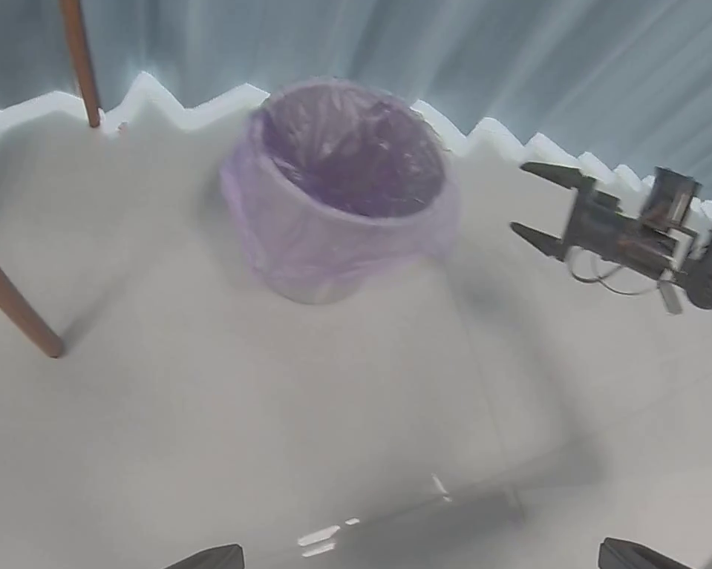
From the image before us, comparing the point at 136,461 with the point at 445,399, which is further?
the point at 445,399

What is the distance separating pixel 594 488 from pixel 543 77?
912 mm

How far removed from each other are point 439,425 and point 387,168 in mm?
371

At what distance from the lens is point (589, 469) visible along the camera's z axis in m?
0.576

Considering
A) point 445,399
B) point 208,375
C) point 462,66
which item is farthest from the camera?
point 462,66

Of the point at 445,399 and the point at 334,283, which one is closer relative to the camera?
the point at 334,283

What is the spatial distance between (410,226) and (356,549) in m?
0.399

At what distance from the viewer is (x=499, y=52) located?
0.704 m

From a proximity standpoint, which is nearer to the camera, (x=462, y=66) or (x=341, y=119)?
(x=341, y=119)

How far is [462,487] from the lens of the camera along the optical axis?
49.9cm

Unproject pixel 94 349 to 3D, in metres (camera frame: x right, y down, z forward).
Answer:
(-0.346, 0.071, 0.459)

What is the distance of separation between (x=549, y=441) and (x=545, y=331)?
222mm

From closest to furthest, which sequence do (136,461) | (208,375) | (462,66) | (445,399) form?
(136,461) < (208,375) < (445,399) < (462,66)

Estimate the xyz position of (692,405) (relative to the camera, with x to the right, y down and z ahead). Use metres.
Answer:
(0.899, 0.290, 0.756)

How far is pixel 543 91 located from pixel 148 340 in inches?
37.63

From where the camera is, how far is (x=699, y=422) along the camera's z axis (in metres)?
0.735

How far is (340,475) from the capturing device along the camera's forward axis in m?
0.463

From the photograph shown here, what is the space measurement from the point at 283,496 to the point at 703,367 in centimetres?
121.0

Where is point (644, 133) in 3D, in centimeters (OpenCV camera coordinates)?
(81.9, -48.7, 92.7)

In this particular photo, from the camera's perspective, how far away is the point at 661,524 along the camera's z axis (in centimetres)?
55.6

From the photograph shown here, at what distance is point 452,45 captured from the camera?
2.466ft

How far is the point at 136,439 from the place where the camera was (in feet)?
1.373

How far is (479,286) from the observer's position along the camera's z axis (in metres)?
0.702
